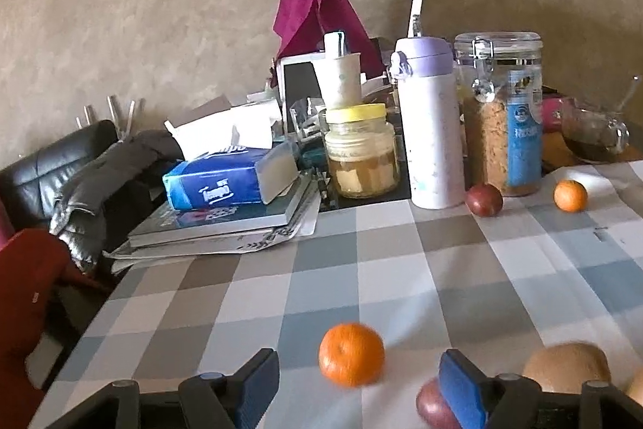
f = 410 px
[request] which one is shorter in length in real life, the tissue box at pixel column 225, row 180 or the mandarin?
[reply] mandarin
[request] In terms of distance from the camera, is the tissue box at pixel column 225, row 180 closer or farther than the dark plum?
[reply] farther
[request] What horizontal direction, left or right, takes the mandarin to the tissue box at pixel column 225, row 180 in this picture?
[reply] left
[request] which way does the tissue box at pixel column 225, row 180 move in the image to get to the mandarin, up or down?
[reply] down
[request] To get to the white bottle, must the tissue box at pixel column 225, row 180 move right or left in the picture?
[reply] right
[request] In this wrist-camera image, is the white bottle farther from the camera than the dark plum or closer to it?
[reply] farther
